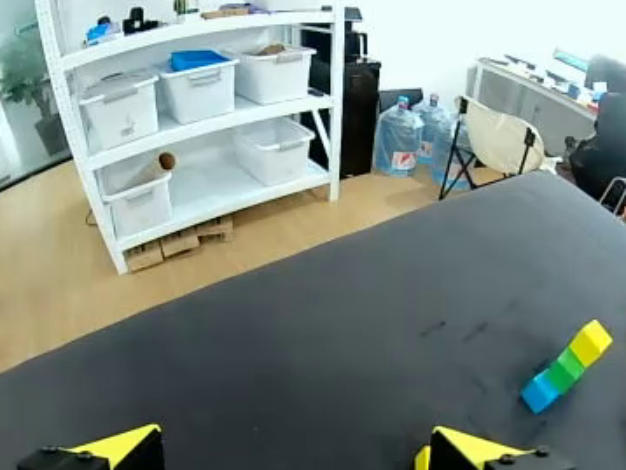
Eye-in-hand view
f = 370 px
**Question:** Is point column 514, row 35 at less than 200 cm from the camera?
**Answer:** No

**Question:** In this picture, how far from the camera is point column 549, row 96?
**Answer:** Approximately 197 cm

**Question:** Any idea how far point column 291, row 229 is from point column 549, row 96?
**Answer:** Approximately 195 cm

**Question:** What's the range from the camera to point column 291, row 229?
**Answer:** Approximately 169 cm

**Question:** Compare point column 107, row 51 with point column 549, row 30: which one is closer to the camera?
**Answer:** Point column 107, row 51

